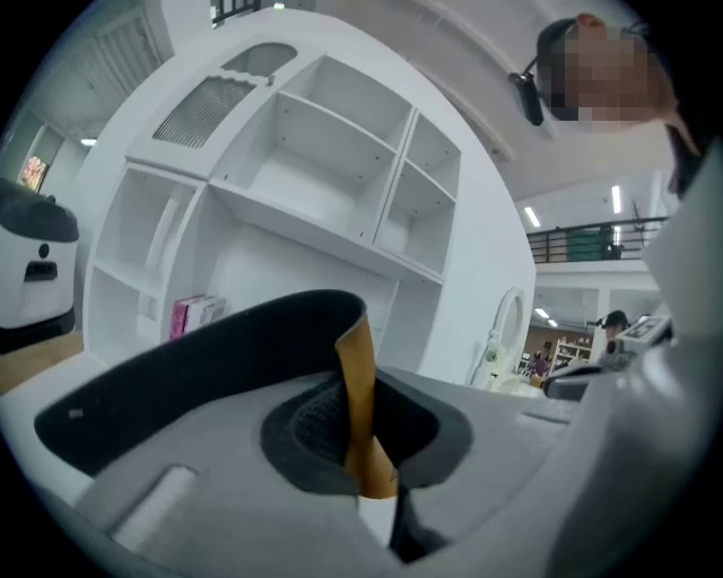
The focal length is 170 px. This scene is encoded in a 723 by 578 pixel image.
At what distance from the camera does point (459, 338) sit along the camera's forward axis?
925mm

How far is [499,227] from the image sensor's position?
3.628 feet

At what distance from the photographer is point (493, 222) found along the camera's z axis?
3.457 ft

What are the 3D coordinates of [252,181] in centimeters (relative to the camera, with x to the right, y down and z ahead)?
(-37.2, -36.3, 46.3)

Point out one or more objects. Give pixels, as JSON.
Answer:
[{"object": "pink box", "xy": [193, 315]}]

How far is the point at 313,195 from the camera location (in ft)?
1.85

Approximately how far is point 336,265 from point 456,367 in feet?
3.15

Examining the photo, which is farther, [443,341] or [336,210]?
[443,341]

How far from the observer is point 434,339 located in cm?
83.0

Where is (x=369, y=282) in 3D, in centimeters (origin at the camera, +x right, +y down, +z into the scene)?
(3.1, -2.2, 70.8)

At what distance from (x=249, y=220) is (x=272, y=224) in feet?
0.38

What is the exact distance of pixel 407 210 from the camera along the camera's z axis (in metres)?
0.71

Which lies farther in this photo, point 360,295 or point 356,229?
point 360,295

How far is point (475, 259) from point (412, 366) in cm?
81.4

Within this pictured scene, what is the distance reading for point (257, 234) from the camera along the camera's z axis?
527 mm

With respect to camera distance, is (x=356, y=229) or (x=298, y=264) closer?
(x=356, y=229)

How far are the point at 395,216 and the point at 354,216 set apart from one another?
23.7 centimetres

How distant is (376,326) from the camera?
73.2 centimetres
